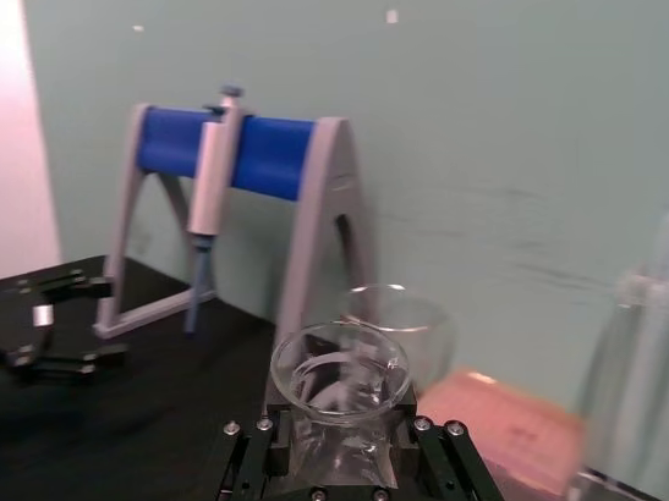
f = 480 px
(1) What is the depth value of the spot at (x=543, y=61)?
Solution: 35.8 centimeters.
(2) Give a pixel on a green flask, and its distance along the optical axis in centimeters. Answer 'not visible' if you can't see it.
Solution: not visible
